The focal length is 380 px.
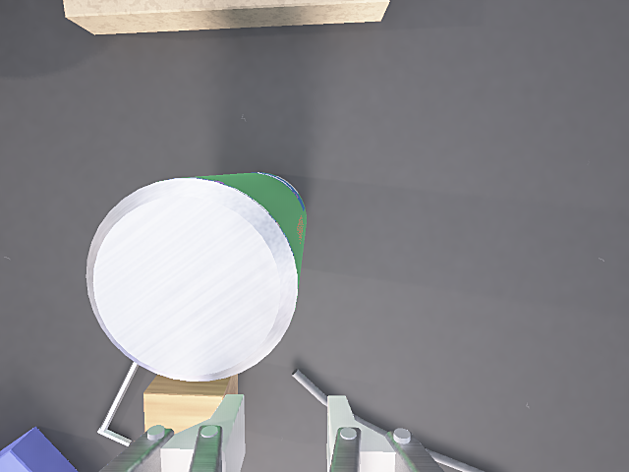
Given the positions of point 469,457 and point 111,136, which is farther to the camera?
point 469,457

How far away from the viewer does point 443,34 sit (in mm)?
206

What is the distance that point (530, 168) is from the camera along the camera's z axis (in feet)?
0.718

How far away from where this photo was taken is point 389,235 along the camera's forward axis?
0.740 ft

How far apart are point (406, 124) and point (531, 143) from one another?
0.237 ft

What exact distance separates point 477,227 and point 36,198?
25.9 cm

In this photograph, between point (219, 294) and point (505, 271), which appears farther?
point (505, 271)

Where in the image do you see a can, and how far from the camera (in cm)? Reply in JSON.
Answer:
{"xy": [199, 272], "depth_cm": 9.1}

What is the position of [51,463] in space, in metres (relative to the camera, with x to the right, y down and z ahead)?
(-0.167, 0.144, 0.241)

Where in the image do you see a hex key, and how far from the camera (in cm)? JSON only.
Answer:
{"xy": [114, 408], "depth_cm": 24.0}

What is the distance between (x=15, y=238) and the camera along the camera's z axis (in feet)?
0.738

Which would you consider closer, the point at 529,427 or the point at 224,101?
the point at 224,101

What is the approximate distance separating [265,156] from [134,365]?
15.2 centimetres

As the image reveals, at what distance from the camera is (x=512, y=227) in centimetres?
22.5

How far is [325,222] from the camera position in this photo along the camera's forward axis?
0.735 ft

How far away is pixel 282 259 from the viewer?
0.301ft

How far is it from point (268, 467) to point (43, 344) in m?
0.164

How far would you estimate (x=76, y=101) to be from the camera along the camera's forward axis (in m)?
0.212

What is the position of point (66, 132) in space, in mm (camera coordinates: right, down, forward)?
(-140, -59, 214)
